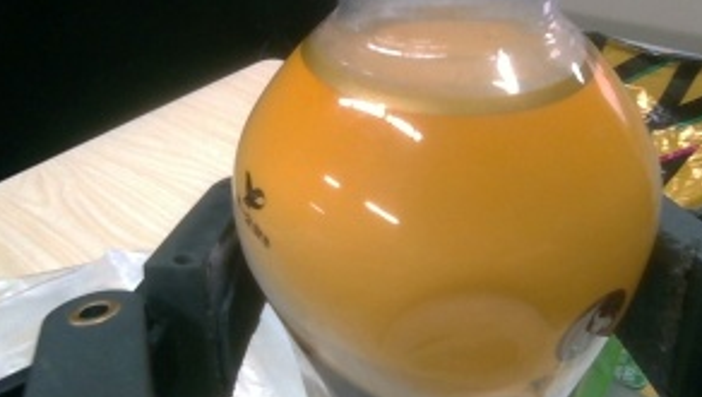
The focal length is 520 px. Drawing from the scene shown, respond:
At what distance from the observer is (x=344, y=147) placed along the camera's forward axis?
0.199ft

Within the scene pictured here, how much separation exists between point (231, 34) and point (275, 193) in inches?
62.30

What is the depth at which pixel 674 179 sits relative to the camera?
21.9 centimetres

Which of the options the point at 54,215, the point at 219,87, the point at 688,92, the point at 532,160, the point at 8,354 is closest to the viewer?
the point at 532,160

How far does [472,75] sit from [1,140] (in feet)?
4.391

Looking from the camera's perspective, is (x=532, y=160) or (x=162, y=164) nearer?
(x=532, y=160)

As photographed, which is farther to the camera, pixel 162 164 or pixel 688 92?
pixel 162 164

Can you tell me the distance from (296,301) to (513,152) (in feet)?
0.105

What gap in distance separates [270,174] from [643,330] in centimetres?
6.4

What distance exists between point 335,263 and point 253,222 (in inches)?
0.57

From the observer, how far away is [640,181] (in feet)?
0.212

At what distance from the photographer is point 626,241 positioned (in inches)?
2.48

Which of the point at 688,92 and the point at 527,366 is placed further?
the point at 688,92

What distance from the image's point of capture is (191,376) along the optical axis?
75mm

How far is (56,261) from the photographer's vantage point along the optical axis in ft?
1.496

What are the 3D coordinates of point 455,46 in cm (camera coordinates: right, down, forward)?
(1.2, -1.8, 5.9)

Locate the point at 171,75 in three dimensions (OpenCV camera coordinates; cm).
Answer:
(-48.6, -33.6, 143.3)

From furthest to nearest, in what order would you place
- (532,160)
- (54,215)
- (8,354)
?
(54,215) > (8,354) > (532,160)

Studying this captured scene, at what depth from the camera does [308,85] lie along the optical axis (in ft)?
0.219

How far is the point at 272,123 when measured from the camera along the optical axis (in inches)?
2.72

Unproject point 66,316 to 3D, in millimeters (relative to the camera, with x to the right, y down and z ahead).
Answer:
(-35, 14, 67)

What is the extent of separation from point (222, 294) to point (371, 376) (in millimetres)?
24

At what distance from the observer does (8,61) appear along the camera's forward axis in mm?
1109
